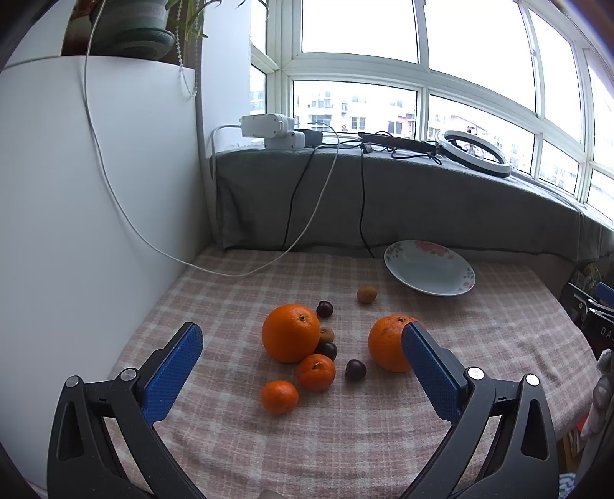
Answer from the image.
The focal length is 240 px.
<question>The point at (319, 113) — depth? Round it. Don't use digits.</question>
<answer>one hundred four centimetres</answer>
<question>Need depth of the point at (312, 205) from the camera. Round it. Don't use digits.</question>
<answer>forty-five centimetres</answer>
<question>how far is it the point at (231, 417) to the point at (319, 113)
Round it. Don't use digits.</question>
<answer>one hundred twenty-three centimetres</answer>
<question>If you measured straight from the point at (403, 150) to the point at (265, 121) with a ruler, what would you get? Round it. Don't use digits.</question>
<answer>thirty-three centimetres</answer>
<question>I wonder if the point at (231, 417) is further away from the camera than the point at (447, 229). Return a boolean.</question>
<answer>false</answer>
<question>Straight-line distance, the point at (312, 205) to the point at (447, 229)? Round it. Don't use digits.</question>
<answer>twenty-nine centimetres</answer>
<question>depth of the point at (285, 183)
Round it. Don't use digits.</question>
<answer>forty-three centimetres</answer>
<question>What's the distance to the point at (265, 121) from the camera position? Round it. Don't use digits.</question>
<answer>forty-one centimetres</answer>
